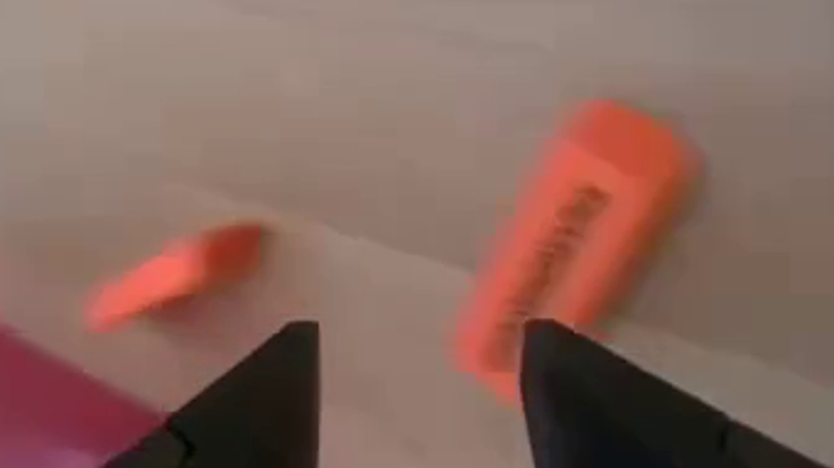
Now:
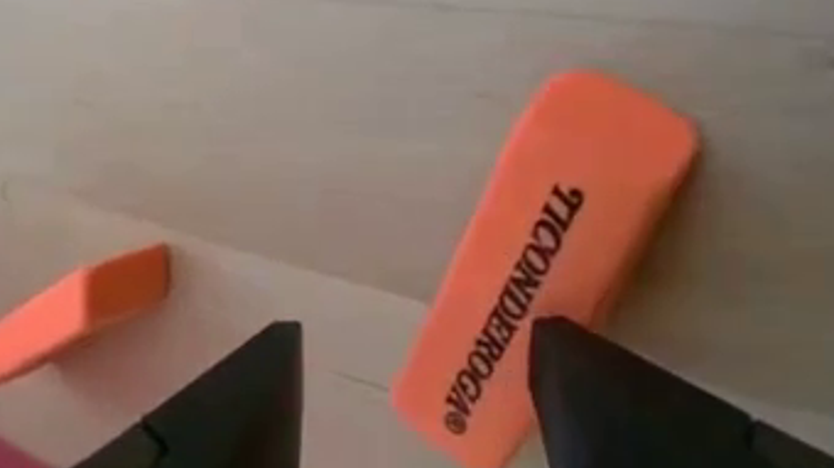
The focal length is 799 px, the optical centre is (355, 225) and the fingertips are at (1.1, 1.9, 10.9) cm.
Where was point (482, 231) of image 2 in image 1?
[524, 220]
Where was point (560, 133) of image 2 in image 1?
[590, 149]
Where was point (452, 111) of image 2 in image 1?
[505, 129]
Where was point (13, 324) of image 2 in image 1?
[121, 284]
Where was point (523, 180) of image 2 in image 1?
[559, 182]
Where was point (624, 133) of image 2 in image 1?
[637, 149]
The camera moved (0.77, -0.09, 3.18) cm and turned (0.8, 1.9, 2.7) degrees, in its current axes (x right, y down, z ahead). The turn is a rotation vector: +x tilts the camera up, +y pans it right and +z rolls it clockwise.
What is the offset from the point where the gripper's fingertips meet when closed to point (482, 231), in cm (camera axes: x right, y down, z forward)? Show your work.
Match in image 1: (524, 220)
Lens distortion: small, but the parallax is too slight for a reliable depth
Estimated depth ≈ 10.6 cm
Right of the camera = (x − centre x) × depth / focal length = (482 − 355) × 10.6 / 799 = 1.7 cm
Down from the camera = (y − centre y) × depth / focal length = (231 − 225) × 10.6 / 799 = 0.1 cm
Offset = (right, down, depth) − fingertips = (1.7, 0.1, 10.6) − (1.1, 1.9, 10.9) = (0.6, -1.8, -0.3) cm
Would closing now pinch that exact spot? maybe
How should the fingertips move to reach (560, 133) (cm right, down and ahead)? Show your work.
Match in image 1: (590, 149)
Lens distortion: small
Without the rotation = (590, 149) rotated by (-0.8, -1.9, -2.7) degrees = (558, 151)
Parallax in y = 151 − 133 = 18 px
Pixels from centre = 151 − 225 = -74 px
Depth = (focal length × move down − pixels from centre × move ahead) / parallax = (799 × (-0.09) − (-74) × 3.18) / 18 = (-71.91 − (-235.32)) / 18 = 163.41 / 18 = 9.1 cm
Right of the camera = (x − centre x) × depth / focal length = (560 − 355) × 9.1 / 799 = 2.3 cm
Down from the camera = (y − centre y) × depth / focal length = (133 − 225) × 9.1 / 799 = -1.0 cm
Offset = (right, down, depth) − fingertips = (2.3, -1.0, 9.1) − (1.1, 1.9, 10.9) = (1.2, -2.9, -1.8) cm
Would closing now pinch that exact spot? no
